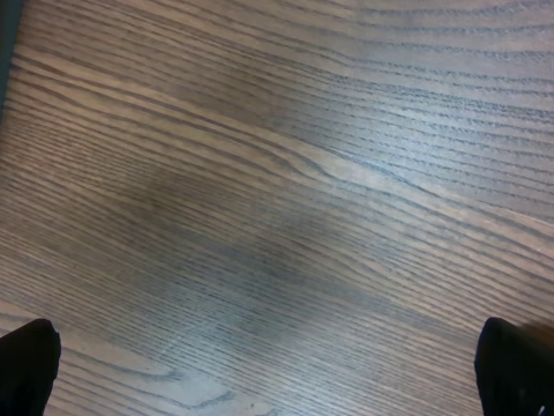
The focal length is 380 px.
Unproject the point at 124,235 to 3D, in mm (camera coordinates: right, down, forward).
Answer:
(-96, 17, 229)

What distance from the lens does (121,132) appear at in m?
0.221

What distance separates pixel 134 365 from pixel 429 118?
9.33 inches

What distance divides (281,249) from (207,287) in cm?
5.2

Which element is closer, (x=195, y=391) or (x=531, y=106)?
(x=531, y=106)

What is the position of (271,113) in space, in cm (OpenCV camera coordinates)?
(-0.3, -5.4, 21.5)

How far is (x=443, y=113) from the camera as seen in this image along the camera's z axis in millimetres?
210

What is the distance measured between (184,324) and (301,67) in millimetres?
170

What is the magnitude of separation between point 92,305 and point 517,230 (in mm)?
261

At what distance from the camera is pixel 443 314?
0.225 metres

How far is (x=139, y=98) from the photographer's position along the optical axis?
0.714ft

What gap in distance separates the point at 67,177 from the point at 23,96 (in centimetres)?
5.6

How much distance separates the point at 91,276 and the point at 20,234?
0.179ft

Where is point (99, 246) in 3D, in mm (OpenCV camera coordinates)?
(-112, 24, 231)

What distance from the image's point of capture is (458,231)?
21.8 cm

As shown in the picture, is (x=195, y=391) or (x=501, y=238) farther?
(x=195, y=391)

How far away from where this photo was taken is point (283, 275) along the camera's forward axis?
0.745 feet

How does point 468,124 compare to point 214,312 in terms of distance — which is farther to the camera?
point 214,312

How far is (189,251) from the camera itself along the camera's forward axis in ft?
0.748

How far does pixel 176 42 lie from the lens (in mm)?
212

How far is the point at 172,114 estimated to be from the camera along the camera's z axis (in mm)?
218
